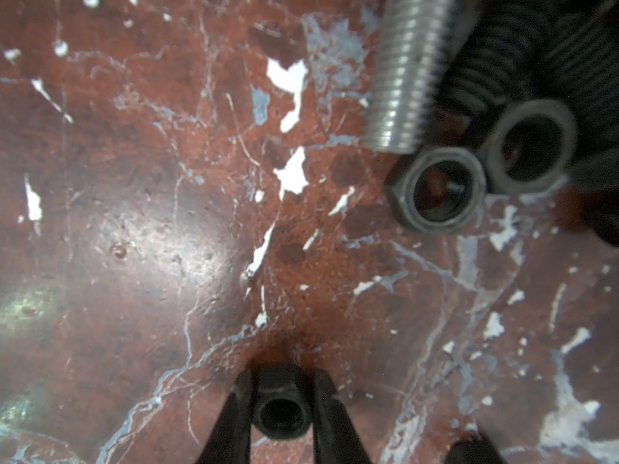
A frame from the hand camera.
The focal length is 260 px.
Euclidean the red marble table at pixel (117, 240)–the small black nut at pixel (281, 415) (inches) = 3
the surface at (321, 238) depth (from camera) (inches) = 3
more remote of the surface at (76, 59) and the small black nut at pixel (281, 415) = small black nut at pixel (281, 415)
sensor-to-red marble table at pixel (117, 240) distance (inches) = 3
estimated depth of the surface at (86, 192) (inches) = 3
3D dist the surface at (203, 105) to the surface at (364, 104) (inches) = 2
